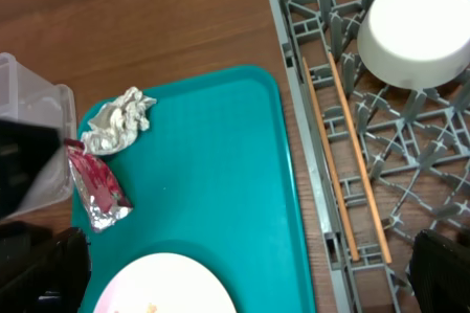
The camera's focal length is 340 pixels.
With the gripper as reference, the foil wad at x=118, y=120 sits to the left.
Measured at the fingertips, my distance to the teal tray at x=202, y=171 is thirty-five centimetres.
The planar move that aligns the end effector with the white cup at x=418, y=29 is sixteen centimetres to the right and two centimetres up.
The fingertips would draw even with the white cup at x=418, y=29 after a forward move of twenty-six centimetres.
